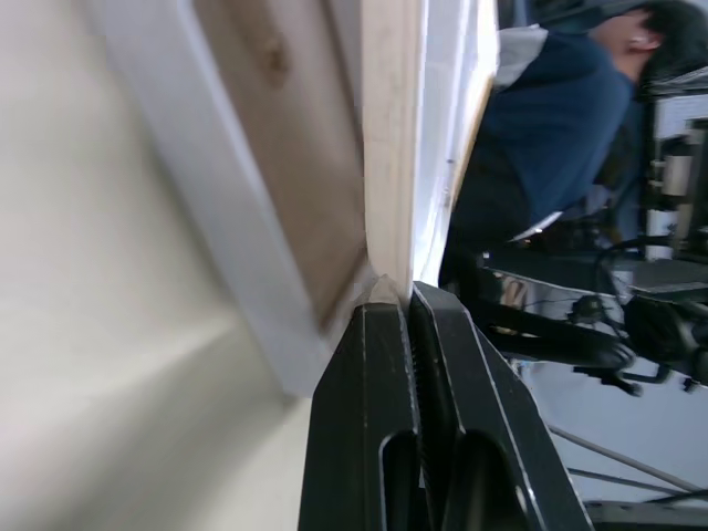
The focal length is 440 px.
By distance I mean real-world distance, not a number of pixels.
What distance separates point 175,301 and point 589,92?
971 millimetres

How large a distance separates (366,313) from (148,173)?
0.046m

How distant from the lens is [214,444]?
3.44 inches

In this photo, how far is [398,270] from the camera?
0.273ft

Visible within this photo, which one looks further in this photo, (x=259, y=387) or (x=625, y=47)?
(x=625, y=47)

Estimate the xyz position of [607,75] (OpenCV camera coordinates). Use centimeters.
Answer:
(49.9, -37.6, 84.4)

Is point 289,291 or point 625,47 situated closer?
point 289,291

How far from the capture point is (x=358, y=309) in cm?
7.6

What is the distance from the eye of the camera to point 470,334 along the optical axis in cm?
7.1

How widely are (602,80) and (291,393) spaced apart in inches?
38.32

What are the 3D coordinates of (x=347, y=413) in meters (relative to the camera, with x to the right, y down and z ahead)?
(-0.001, 0.020, 0.060)

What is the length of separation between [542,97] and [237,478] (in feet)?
3.053

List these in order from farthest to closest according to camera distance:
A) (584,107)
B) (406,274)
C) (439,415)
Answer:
(584,107), (406,274), (439,415)

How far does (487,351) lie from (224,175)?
0.055 m

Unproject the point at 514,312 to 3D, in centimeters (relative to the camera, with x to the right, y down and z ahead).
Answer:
(31.2, 8.8, 84.3)

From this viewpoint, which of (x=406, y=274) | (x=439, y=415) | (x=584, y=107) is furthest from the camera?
(x=584, y=107)

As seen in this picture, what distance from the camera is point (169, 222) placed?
3.16 inches

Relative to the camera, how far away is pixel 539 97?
0.846 meters

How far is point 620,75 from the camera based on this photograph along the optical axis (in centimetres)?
85.9

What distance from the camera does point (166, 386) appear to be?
0.079 metres

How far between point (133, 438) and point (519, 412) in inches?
2.48

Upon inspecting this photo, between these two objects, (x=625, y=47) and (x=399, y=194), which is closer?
(x=399, y=194)

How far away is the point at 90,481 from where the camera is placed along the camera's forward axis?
6.8cm
